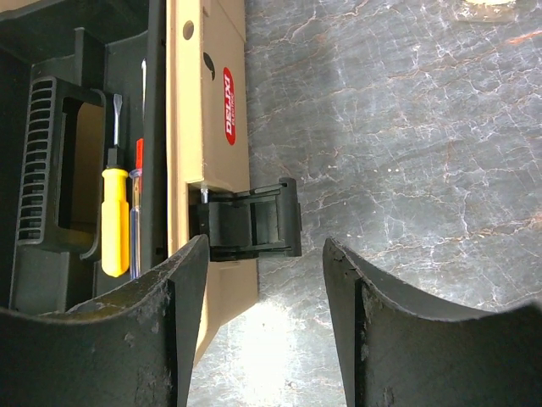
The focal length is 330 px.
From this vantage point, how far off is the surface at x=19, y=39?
The surface at x=19, y=39 is at a depth of 29.9 cm.
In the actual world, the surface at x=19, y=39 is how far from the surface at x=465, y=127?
The estimated distance from the surface at x=465, y=127 to the surface at x=19, y=39 is 42.5 cm.
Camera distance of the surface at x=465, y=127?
The surface at x=465, y=127 is at a depth of 31.9 cm.
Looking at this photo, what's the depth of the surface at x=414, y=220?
The range from the camera to the surface at x=414, y=220 is 32.2 cm.
